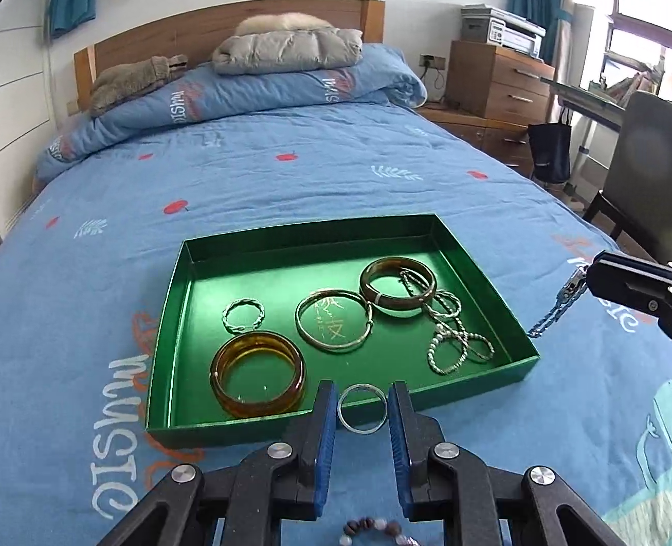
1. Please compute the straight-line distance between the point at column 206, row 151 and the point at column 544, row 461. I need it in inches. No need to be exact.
approximately 32 in
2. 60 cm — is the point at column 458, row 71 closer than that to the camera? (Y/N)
N
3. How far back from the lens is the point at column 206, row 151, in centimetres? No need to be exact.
approximately 67 cm
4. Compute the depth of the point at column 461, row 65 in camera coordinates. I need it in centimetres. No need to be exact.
approximately 141 cm
